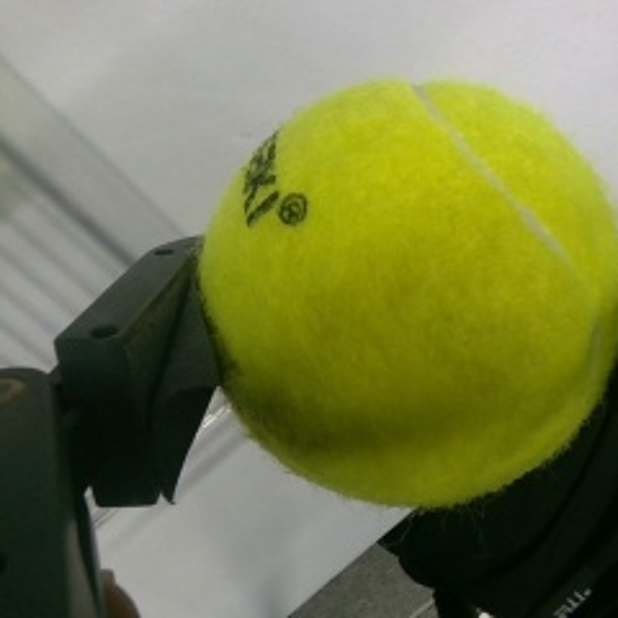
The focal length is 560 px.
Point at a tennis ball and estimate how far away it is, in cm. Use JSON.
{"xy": [413, 263], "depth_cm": 7.0}
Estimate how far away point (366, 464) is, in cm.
8.1
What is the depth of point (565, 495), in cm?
30.2
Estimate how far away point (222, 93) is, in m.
0.189
